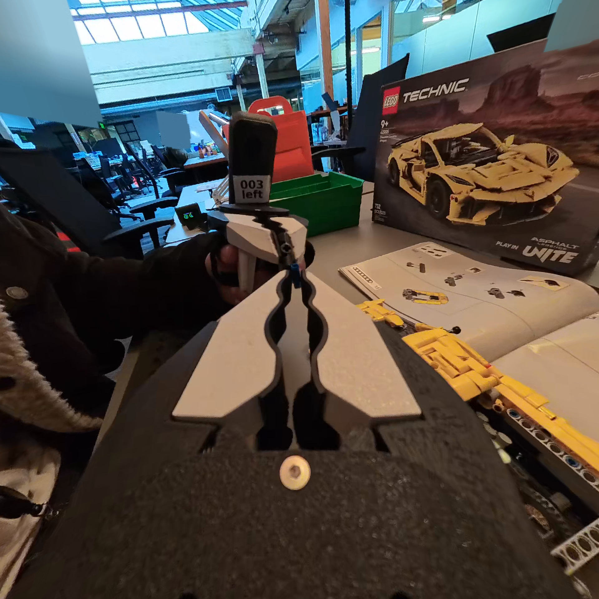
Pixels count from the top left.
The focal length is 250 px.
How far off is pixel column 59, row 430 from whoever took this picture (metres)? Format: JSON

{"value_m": 0.256}

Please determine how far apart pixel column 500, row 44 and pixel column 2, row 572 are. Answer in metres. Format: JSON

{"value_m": 2.259}

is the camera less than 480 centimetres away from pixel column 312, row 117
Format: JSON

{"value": true}

